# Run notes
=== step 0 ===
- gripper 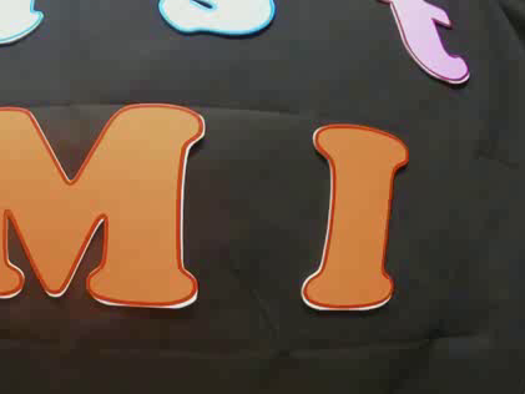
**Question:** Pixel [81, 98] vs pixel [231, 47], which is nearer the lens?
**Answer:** Pixel [81, 98]

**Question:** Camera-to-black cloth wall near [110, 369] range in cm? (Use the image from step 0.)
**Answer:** 49.9 cm

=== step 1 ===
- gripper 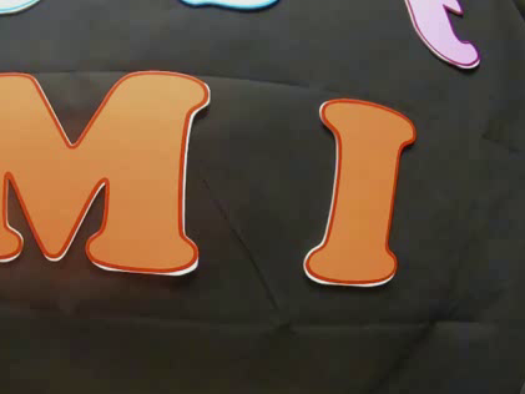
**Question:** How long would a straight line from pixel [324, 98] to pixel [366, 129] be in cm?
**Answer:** 8.3 cm

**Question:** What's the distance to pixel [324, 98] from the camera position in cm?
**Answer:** 60.0 cm

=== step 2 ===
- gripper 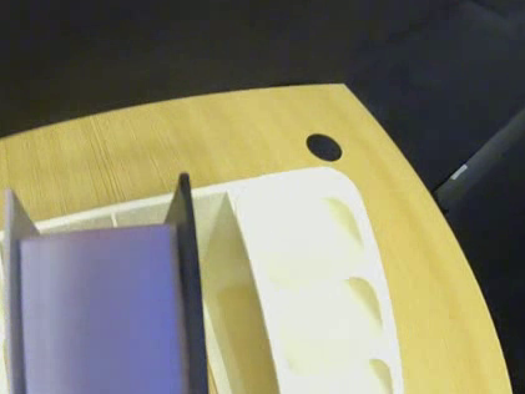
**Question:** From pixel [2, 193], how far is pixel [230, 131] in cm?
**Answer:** 31.3 cm

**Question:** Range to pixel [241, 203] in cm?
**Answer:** 26.6 cm

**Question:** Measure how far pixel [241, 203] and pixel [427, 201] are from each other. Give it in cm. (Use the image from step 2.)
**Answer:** 43.3 cm

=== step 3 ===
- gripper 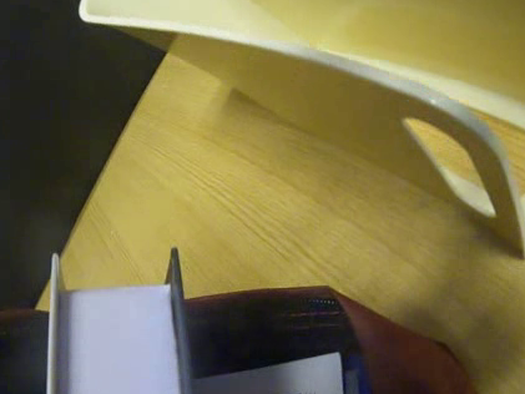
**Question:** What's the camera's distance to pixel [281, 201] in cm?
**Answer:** 28.9 cm

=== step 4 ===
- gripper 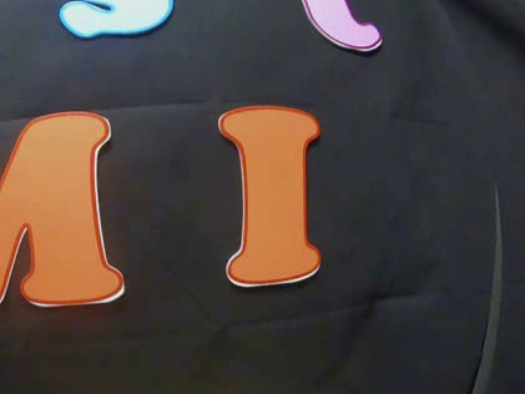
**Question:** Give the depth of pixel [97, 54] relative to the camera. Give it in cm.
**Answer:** 56.6 cm

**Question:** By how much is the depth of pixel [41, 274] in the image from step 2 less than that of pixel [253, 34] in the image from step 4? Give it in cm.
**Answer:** 60.5 cm

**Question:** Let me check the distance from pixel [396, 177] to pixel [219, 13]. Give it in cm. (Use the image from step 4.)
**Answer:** 46.4 cm

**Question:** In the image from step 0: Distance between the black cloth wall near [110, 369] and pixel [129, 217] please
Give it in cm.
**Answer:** 25.8 cm

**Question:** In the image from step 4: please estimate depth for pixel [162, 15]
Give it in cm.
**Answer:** 61.8 cm

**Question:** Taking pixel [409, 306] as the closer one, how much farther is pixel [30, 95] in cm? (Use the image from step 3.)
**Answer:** 19.4 cm

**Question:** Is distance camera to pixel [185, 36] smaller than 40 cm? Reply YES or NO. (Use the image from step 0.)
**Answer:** NO

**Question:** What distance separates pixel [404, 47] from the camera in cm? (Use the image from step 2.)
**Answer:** 55.9 cm

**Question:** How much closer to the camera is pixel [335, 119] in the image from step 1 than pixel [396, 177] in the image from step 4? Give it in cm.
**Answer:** 16.9 cm

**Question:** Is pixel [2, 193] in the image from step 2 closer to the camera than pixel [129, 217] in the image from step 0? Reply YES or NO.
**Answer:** YES

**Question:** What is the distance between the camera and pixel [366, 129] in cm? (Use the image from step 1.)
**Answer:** 61.3 cm

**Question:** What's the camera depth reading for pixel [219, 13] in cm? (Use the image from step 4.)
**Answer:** 65.7 cm

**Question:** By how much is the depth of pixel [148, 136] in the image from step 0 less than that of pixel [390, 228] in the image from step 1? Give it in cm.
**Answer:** 9.9 cm

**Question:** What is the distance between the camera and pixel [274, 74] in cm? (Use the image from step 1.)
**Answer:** 58.4 cm

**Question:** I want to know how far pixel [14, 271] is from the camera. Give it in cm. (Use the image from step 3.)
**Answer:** 48.2 cm

